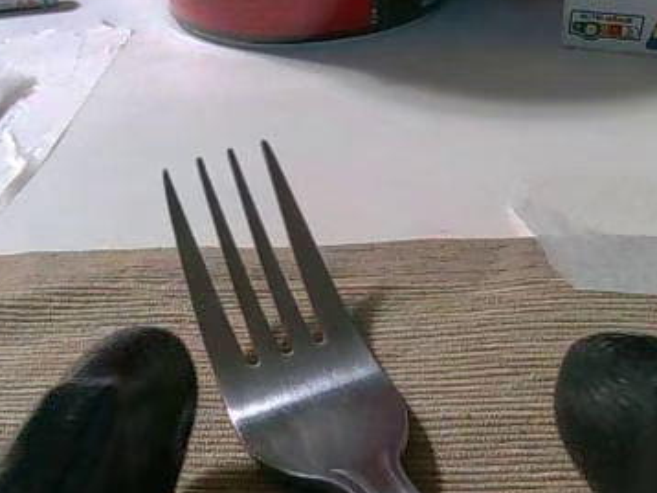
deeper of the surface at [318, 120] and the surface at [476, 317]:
surface at [318, 120]
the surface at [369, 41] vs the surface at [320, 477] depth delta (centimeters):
14
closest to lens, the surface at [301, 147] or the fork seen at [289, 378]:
fork seen at [289, 378]
